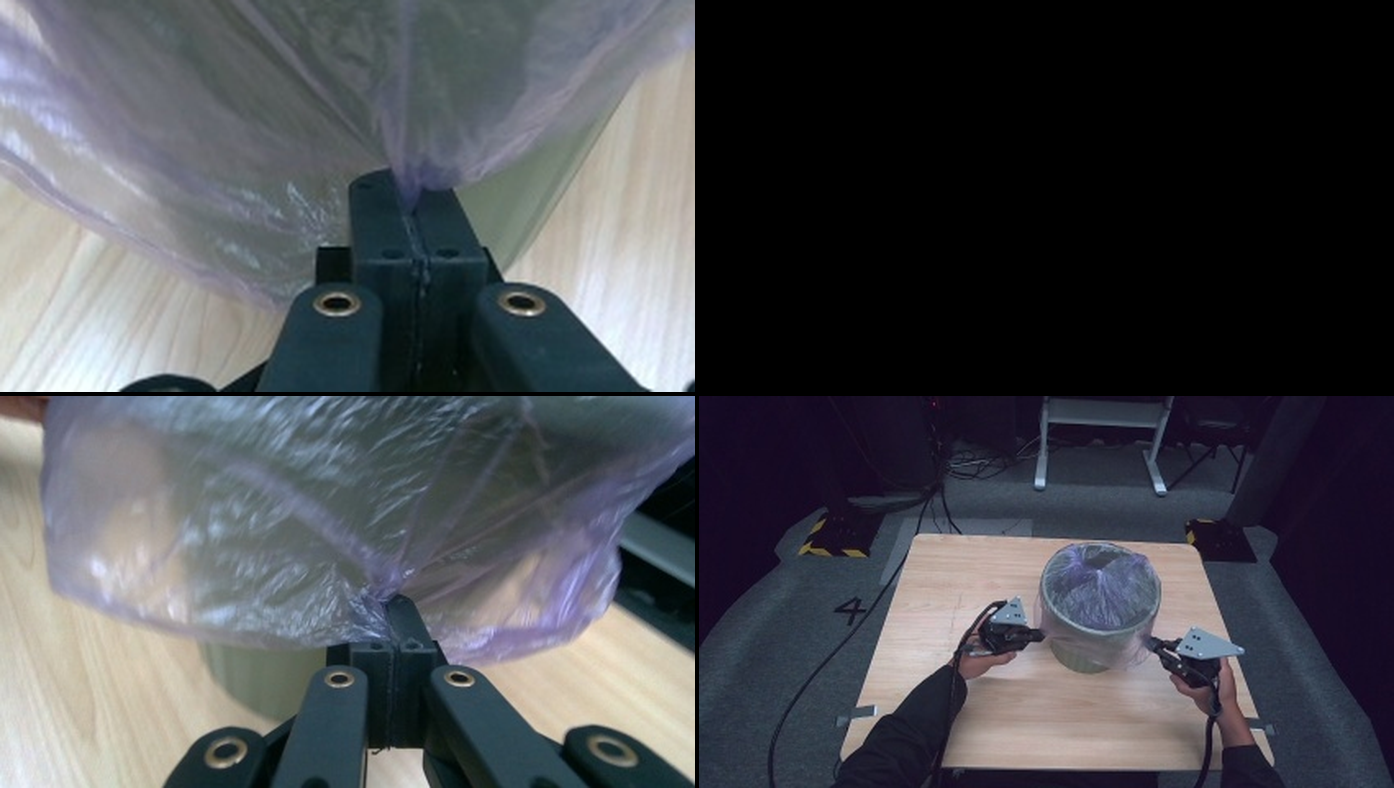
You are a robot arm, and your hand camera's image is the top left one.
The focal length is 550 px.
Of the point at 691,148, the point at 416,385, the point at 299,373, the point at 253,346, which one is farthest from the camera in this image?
the point at 691,148

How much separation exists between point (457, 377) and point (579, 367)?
0.03 m

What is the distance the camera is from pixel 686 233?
21.4 centimetres

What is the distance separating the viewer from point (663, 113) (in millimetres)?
260

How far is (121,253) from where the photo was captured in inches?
8.15

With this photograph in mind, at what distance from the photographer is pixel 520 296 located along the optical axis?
78 mm

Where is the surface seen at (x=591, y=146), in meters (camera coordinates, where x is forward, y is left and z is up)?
(0.244, -0.108, 0.022)

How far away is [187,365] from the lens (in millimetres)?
179

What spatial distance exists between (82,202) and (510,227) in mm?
166

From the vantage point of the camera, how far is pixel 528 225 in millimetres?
215

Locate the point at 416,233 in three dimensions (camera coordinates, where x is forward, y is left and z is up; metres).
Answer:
(0.096, -0.012, -0.007)

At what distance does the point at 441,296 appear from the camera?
85 mm

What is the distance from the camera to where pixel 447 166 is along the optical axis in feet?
0.46

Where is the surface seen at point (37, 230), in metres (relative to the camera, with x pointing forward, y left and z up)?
(0.215, 0.121, -0.014)

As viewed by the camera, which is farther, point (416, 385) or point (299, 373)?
point (416, 385)

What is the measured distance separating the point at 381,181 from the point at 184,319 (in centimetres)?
9.9

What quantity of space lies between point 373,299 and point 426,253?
1.5 centimetres

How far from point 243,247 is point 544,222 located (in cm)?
11.7

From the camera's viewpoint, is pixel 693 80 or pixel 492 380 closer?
pixel 492 380

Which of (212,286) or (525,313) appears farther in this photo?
(212,286)

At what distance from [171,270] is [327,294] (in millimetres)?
138

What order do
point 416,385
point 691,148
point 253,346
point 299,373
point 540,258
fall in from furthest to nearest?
point 691,148, point 540,258, point 253,346, point 416,385, point 299,373

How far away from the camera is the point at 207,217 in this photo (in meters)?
0.19
